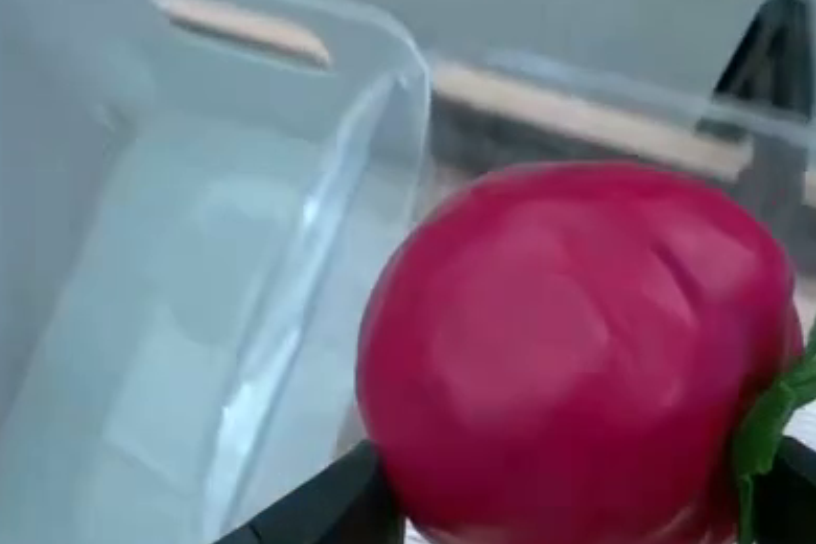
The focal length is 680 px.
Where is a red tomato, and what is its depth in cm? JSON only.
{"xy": [580, 333], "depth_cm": 7.8}
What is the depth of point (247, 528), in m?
0.074
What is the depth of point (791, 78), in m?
0.223
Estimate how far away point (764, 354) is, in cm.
8.4
